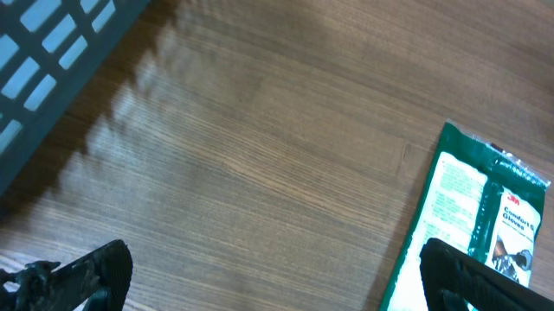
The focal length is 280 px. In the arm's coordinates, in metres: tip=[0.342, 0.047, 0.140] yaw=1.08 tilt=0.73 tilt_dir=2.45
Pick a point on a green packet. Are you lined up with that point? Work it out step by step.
Green packet: at (481, 199)
Where the gripper would land, going straight down: (245, 239)
Gap right in the picture ≈ 0.230 m
Gap up in the picture ≈ 0.039 m
Picture right, in the arm's axes = (cos(yaw), sin(yaw)) = (cos(1.08), sin(1.08)) = (0.471, 0.882)
Picture up, in the arm's axes = (-sin(yaw), cos(yaw)) = (-0.882, 0.471)
Move = gap right × picture right + gap up × picture up = 0.230 × (0.471, 0.882) + 0.039 × (-0.882, 0.471) = (0.074, 0.221) m
Target = tip + move = (0.342, 0.047) + (0.074, 0.221) = (0.416, 0.268) m
Length of the move = √(0.074² + 0.221²) = 0.233 m
Lined up (within 0.02 m)? 0.233 ≥ 0.02, so no
